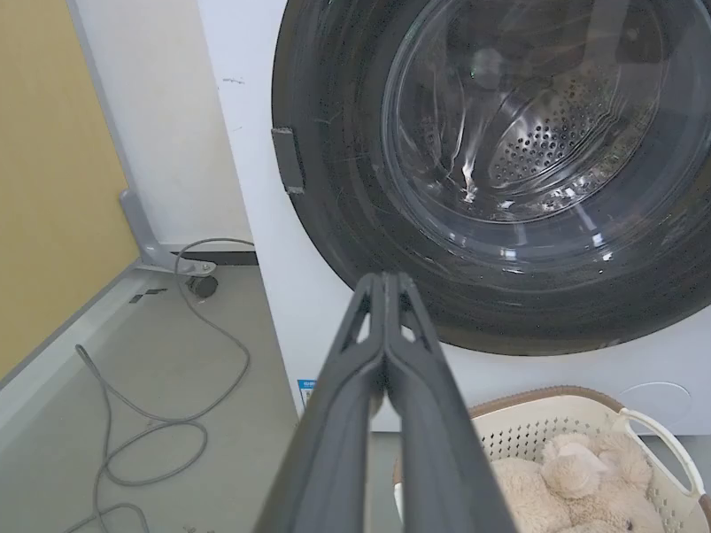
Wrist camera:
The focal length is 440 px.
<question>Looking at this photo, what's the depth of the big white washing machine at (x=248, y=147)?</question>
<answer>17.2 in.</answer>
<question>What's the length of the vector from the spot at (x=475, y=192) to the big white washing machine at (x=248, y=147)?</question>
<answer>9.7 in.</answer>
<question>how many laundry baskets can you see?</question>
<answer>just one</answer>
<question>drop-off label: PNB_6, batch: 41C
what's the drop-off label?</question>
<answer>The drop-off label is PNB_6.</answer>
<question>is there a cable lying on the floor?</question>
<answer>Yes, a grey cable is lying on the floor.</answer>
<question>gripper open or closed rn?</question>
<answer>closed</answer>
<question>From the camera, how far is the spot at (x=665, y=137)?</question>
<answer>15.9 in.</answer>
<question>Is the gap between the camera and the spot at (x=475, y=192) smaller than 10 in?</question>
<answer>No.</answer>
